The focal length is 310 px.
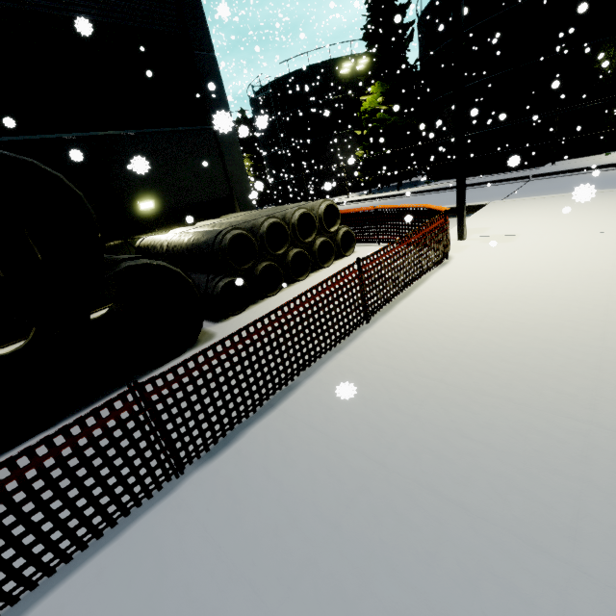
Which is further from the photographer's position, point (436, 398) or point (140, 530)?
point (436, 398)

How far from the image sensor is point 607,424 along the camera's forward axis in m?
2.54

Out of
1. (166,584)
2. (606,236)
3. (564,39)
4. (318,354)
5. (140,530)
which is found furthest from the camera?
(564,39)

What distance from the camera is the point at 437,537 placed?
2.06 metres

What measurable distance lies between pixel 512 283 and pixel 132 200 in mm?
11365

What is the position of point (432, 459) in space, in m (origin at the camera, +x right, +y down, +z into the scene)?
(1.04, 1.27, 2.57)

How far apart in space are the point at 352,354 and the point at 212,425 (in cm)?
205

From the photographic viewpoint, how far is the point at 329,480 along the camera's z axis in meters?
2.60

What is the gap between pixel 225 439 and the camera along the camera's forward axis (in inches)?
130

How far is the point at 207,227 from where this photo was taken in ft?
30.2

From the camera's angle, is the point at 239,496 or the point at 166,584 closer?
the point at 166,584

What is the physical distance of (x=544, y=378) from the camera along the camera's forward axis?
3.13 m

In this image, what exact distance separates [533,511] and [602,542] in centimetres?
33

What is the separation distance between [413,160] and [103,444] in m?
29.0

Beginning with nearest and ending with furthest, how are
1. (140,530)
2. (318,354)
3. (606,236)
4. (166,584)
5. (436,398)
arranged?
(166,584) < (140,530) < (436,398) < (318,354) < (606,236)

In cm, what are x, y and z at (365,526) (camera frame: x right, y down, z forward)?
(41, 157, 221)

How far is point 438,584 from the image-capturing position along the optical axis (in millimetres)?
1833

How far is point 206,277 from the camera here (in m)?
7.11

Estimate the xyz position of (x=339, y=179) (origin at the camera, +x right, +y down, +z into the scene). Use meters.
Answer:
(3.38, -13.87, 33.25)

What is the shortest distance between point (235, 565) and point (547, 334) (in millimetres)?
4090

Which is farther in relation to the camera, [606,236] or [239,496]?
[606,236]

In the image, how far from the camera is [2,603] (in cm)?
225

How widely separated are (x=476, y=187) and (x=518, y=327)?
1788cm
